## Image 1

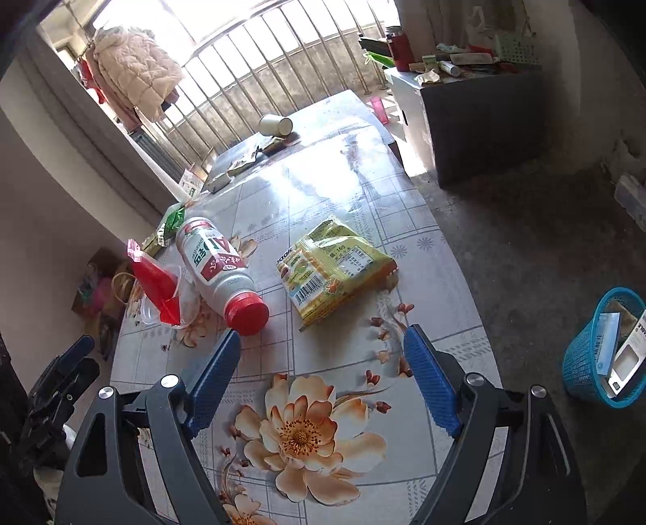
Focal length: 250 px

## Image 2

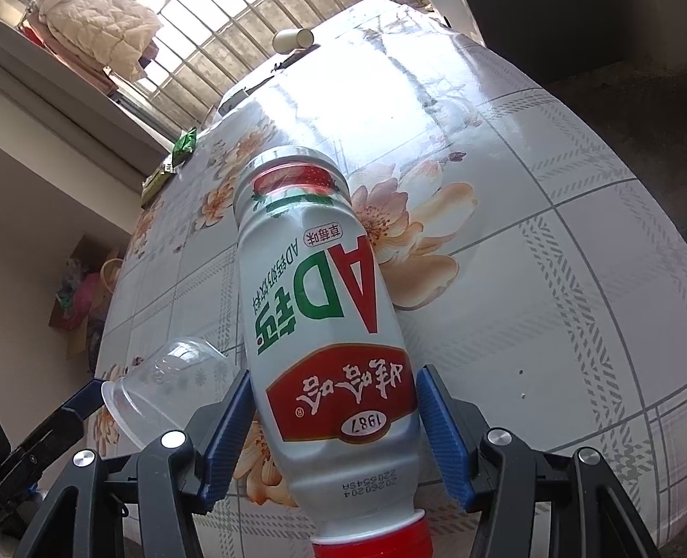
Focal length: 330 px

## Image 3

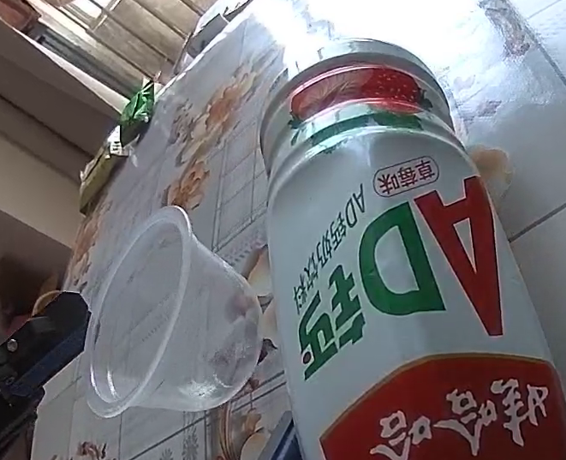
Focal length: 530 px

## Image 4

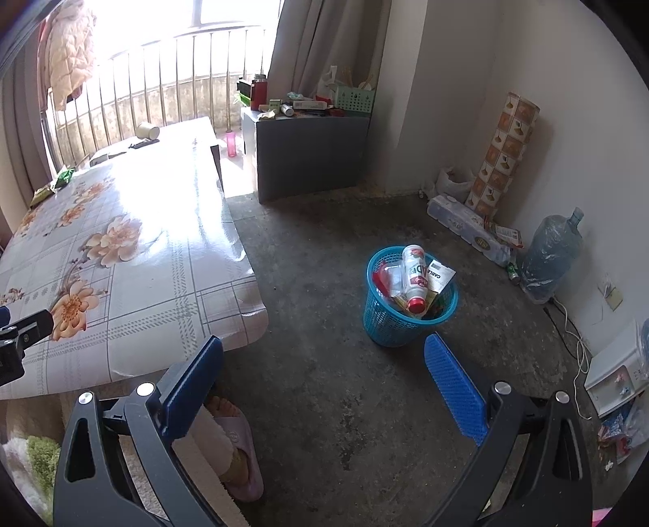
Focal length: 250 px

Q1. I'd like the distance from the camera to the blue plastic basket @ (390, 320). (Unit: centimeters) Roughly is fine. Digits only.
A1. 58

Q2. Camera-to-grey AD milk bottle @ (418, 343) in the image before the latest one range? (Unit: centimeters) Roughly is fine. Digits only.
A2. 9

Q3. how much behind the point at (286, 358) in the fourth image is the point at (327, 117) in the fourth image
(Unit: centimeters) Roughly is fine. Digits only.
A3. 29

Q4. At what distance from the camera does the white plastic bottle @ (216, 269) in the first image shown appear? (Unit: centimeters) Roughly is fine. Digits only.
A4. 23

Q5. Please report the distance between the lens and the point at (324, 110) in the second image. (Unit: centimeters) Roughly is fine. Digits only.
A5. 29

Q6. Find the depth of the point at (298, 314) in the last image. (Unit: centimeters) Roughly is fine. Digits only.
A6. 76

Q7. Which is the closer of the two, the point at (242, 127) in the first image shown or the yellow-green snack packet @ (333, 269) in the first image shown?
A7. yellow-green snack packet @ (333, 269) in the first image shown

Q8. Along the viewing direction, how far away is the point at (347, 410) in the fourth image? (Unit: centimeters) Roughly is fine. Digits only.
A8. 57

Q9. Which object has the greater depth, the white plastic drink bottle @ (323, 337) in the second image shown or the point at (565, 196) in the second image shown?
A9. point at (565, 196) in the second image shown

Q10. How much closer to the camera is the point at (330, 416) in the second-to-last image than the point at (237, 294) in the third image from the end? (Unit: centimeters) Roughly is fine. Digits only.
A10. 13

